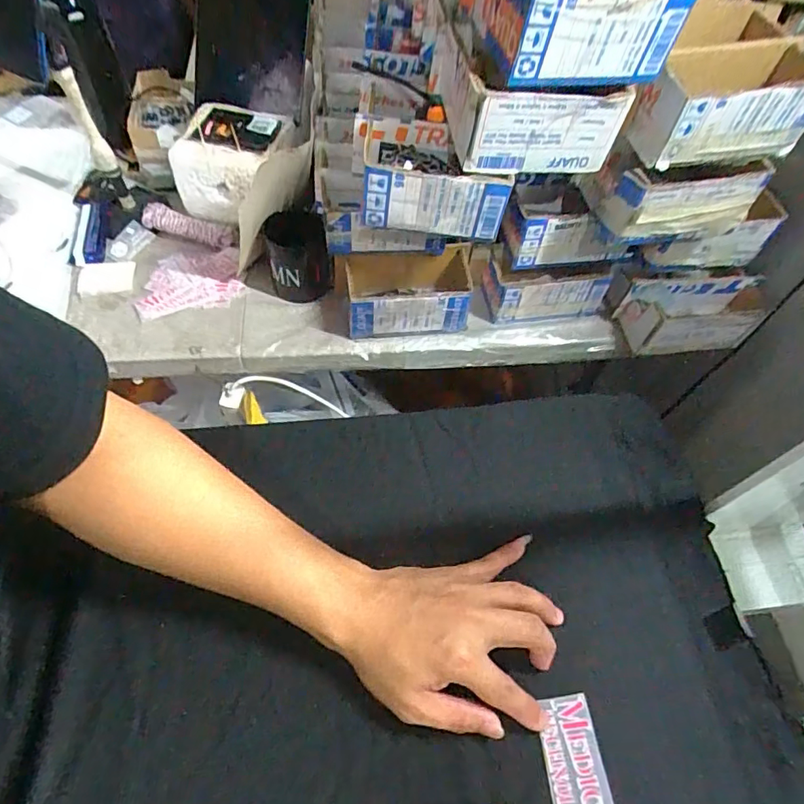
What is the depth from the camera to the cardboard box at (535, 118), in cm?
51.6
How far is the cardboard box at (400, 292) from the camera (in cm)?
68.1
